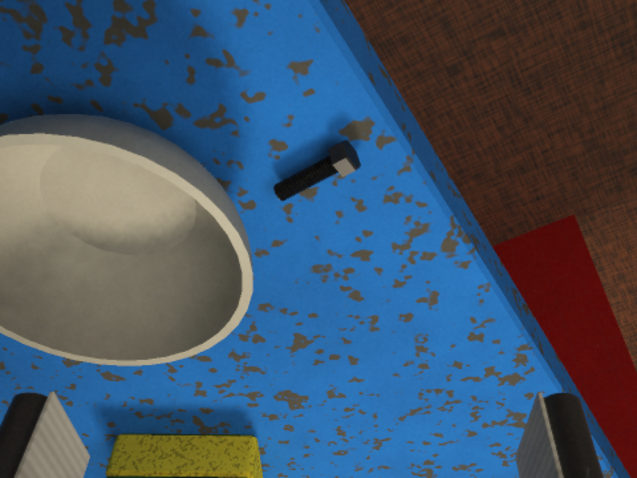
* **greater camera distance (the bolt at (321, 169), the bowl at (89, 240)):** bowl
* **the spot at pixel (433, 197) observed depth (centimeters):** 20.3
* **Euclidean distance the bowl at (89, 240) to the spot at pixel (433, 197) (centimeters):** 11.6
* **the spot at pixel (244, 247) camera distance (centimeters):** 17.3
